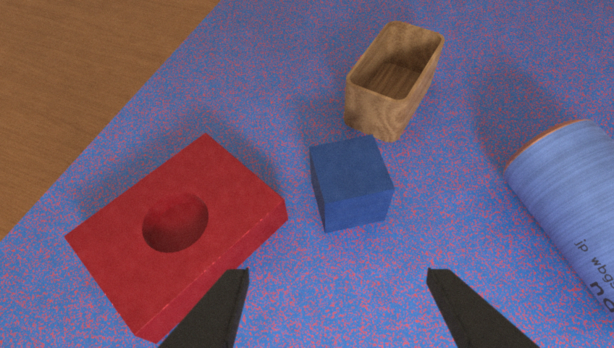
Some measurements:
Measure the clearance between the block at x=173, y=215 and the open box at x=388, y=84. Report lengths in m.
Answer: 0.101
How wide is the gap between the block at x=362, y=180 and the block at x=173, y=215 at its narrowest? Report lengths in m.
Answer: 0.024
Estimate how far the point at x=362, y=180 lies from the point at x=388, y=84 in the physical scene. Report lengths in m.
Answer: 0.147
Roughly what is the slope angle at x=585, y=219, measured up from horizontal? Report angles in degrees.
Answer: 57
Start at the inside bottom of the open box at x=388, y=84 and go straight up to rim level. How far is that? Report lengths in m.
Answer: 0.046
